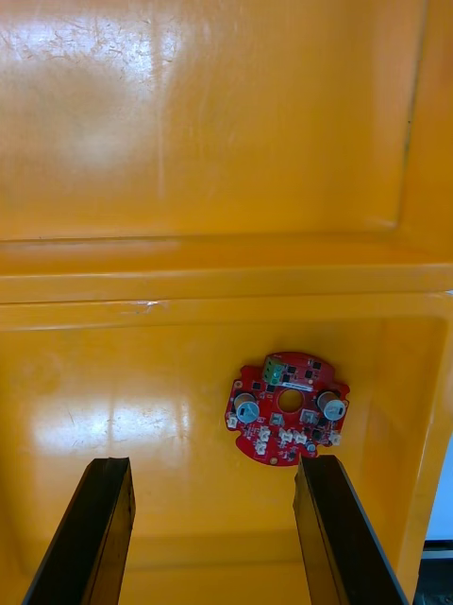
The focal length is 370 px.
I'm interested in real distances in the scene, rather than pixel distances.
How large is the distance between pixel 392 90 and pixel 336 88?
0.03 meters

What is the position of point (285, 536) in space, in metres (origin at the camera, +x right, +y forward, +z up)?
(0.061, 0.331, -0.219)

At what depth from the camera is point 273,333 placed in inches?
10.50

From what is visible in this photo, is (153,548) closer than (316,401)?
No

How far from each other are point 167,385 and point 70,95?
19.9cm

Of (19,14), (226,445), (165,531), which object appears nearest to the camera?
(19,14)

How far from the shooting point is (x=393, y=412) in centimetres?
25.8

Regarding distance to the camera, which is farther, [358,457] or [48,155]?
[358,457]

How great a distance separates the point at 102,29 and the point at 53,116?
0.180 feet

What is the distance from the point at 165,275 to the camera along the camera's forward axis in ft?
0.60

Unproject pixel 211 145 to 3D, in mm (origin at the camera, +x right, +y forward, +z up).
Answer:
(-3, 224, 90)

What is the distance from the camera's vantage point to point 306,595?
326 mm

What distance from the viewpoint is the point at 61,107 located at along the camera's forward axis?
8.44 inches

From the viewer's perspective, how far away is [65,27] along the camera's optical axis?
202 mm

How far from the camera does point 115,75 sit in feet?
0.69

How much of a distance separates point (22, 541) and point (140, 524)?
0.11 metres

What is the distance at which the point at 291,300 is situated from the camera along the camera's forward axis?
0.19m
